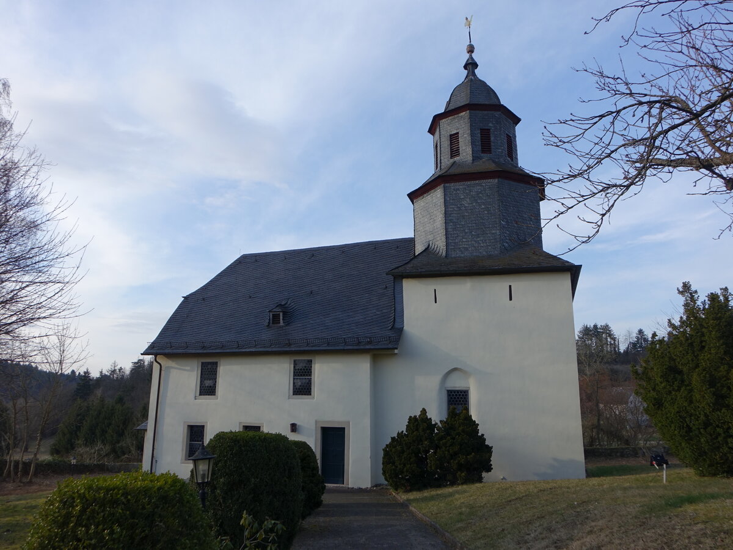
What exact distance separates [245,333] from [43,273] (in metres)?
9.69

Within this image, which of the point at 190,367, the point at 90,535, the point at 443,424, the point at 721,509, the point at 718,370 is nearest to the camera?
the point at 90,535

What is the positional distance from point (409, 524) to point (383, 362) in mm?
6504

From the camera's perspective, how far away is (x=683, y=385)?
1002cm

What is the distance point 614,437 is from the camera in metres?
26.2

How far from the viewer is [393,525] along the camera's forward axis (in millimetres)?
9703

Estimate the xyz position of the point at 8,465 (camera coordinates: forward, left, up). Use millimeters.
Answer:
(22062, 15573, -8271)

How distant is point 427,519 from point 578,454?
6.39 metres

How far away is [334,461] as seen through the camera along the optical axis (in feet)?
51.3

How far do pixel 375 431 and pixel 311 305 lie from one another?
507cm

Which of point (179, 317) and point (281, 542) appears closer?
point (281, 542)

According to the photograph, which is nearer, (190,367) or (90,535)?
(90,535)

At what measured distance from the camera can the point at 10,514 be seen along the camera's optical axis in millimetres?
12789

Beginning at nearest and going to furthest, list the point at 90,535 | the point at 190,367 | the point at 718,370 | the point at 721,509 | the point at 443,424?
1. the point at 90,535
2. the point at 721,509
3. the point at 718,370
4. the point at 443,424
5. the point at 190,367

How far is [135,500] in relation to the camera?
3.85 meters

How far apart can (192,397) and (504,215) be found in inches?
478

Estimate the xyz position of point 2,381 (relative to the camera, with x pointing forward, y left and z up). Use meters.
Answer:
(9.12, 6.55, -1.91)

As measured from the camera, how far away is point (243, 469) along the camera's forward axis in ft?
24.2

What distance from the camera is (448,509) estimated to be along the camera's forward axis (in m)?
10.1

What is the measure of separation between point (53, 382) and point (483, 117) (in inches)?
868

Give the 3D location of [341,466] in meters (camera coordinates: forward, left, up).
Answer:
(15.55, 0.78, -5.87)

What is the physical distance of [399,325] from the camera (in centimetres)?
1617

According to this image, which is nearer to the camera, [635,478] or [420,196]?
[635,478]
